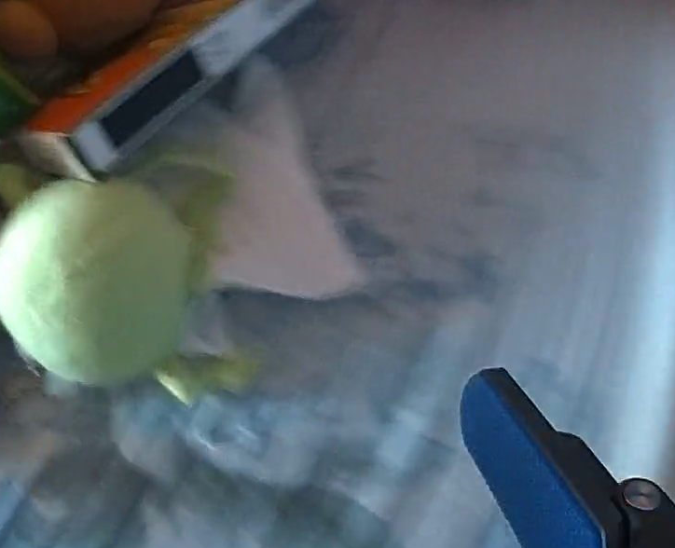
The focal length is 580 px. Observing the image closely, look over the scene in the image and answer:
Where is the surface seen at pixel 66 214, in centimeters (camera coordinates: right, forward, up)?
(-7.4, 14.7, 1.5)

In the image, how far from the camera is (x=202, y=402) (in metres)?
0.18

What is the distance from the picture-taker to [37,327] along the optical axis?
146 mm

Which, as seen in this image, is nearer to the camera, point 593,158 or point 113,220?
point 113,220

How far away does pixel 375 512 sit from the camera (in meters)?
0.17

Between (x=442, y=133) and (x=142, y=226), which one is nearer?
(x=142, y=226)

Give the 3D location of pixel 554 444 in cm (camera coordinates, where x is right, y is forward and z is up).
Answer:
(3.8, 9.1, -2.9)

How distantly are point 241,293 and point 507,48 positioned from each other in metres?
0.17

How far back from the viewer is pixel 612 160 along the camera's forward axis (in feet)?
0.75

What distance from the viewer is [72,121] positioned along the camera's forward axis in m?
0.15

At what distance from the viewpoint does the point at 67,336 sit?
0.15m

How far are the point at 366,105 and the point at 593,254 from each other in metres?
0.11

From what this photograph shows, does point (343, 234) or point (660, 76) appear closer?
point (343, 234)

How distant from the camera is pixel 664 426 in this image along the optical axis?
7.23 inches

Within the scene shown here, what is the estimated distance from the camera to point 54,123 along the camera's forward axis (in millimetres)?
155

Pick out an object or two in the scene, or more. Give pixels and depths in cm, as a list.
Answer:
- green plush ball [93,281]: 14.9 cm

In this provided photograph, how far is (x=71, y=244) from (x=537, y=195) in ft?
0.56

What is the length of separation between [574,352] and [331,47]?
163mm
